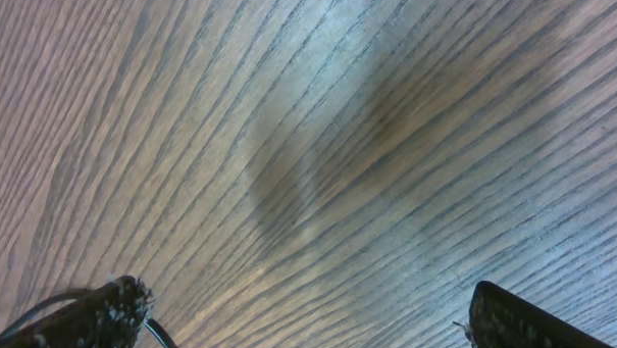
Q1. What's the range from the camera to point (415, 249)? Tell me briefly.
A1. In this image, the depth of point (415, 249) is roughly 0.153 meters.

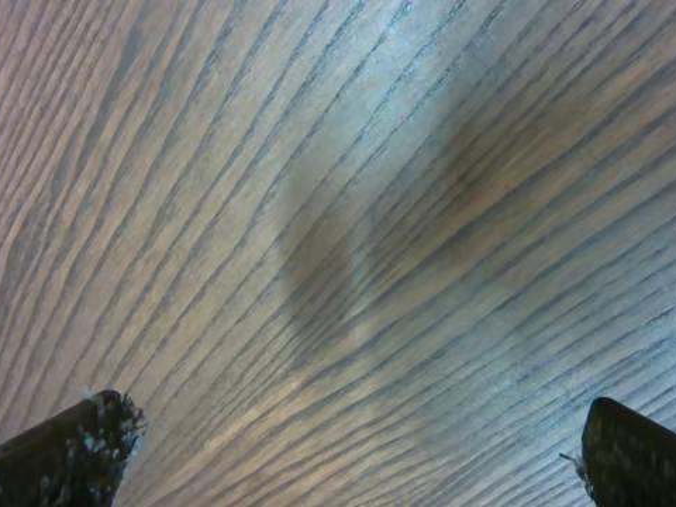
Q2. What's the range from the camera to point (493, 282)? Tell me briefly.
A2. In this image, the depth of point (493, 282) is roughly 0.145 meters.

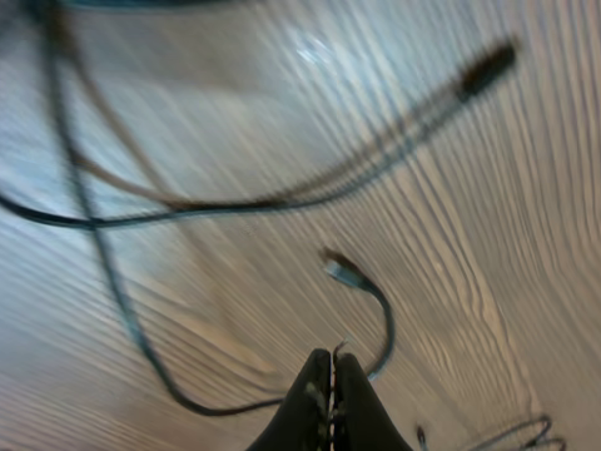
Q3. What's the range from the camera to point (516, 41)? Tell me briefly.
A3. In this image, the depth of point (516, 41) is roughly 0.172 meters.

